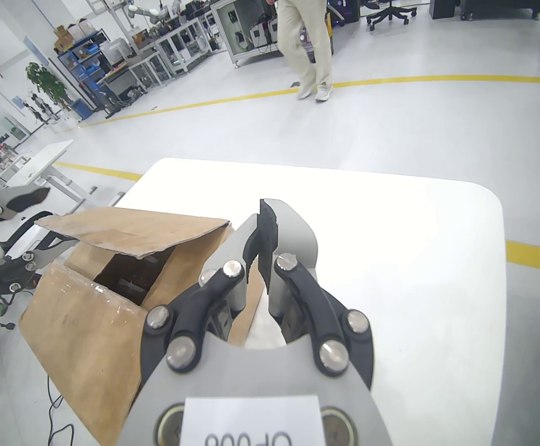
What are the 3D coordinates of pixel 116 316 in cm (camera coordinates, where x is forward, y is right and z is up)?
(22.7, -17.0, -11.7)

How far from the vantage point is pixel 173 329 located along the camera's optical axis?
2.66 inches

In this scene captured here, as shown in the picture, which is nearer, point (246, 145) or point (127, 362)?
point (127, 362)

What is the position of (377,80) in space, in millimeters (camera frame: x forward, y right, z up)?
(1710, 1020, 1188)

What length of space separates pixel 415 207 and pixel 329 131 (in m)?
1.344

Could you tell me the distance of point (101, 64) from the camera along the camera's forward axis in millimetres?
4227

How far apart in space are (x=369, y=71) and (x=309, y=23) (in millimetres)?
804

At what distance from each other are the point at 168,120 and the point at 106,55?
3029mm

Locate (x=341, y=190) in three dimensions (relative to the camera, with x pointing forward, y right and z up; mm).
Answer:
(422, 163, 51)

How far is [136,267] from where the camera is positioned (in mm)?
418

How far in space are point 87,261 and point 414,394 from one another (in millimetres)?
496

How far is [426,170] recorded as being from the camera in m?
1.035

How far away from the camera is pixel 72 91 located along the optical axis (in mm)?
4481

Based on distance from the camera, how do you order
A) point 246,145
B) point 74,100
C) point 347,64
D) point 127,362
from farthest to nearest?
point 74,100 → point 347,64 → point 246,145 → point 127,362

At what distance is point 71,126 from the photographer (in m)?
4.950

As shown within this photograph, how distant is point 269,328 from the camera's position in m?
0.314

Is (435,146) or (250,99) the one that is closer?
(435,146)

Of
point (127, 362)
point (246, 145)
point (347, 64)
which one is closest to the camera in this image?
point (127, 362)

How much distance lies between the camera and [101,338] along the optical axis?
22.0 cm

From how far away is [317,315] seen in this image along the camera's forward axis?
2.64 inches

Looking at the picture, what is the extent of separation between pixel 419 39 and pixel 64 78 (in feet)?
22.123

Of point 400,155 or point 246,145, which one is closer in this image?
point 400,155

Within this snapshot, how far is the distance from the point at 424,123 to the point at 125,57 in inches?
225.08
